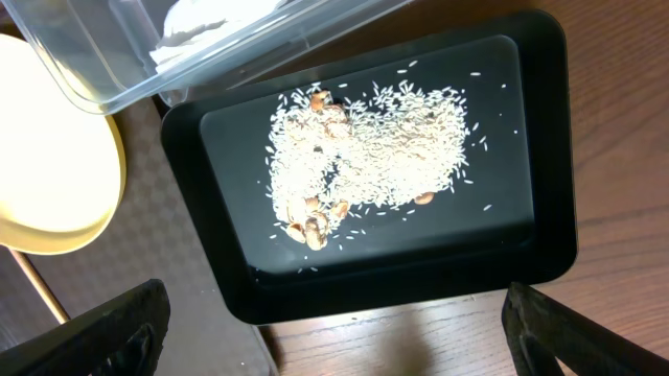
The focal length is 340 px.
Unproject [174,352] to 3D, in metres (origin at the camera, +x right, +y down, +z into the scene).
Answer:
(-0.165, 0.174, 0.353)

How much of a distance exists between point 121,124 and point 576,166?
1.207 ft

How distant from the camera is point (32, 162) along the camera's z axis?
0.30 m

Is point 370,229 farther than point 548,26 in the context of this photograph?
Yes

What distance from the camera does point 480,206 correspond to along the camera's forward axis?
10.77 inches

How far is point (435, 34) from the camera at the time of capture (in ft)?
0.72

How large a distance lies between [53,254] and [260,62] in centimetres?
26.3

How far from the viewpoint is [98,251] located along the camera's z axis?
0.32 m

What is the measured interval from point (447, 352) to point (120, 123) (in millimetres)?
361

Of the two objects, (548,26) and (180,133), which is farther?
(180,133)

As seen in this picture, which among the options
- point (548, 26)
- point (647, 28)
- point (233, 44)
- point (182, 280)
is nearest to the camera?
point (233, 44)

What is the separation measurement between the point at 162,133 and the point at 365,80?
5.94 inches

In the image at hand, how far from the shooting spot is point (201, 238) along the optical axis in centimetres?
26.7

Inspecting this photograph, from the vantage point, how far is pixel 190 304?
1.089ft

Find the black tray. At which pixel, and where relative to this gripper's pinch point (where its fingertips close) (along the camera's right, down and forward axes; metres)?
(544, 157), offset (0.155, -0.056, 0.150)

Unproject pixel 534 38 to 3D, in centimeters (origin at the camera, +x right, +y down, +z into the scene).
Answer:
(13.2, -9.6, 21.8)

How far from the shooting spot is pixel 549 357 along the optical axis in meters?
0.08

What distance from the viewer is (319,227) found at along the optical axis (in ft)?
0.95
